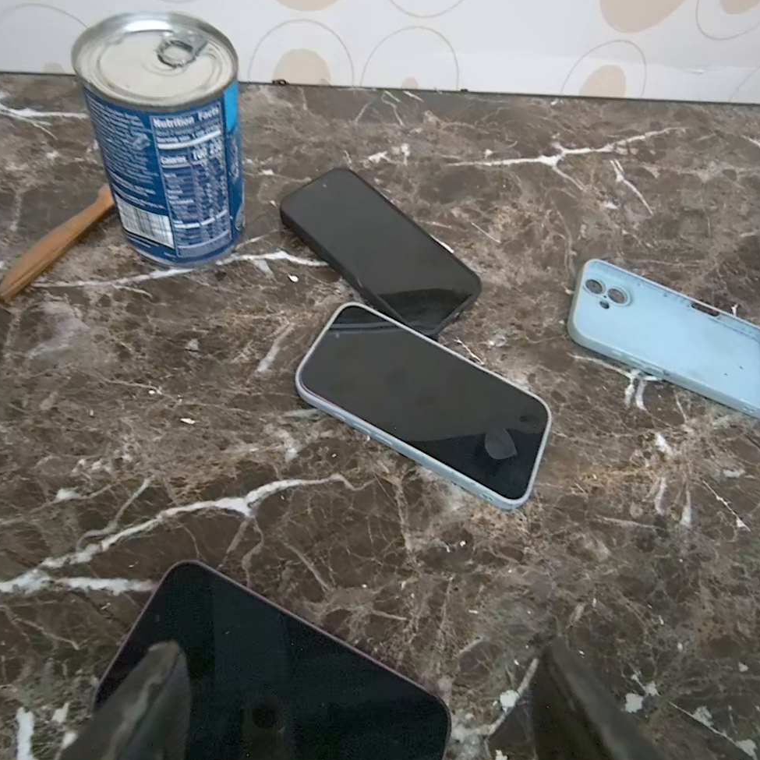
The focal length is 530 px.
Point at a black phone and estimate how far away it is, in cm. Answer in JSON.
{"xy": [378, 247], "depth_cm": 38.2}
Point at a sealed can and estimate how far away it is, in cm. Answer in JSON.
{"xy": [164, 146], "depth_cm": 28.0}
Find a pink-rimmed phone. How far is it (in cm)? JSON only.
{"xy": [304, 664], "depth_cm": 24.0}
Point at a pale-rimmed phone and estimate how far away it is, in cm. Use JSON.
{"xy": [421, 403], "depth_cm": 31.6}
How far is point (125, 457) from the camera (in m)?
0.285
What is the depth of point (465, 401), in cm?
32.1
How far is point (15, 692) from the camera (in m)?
0.225
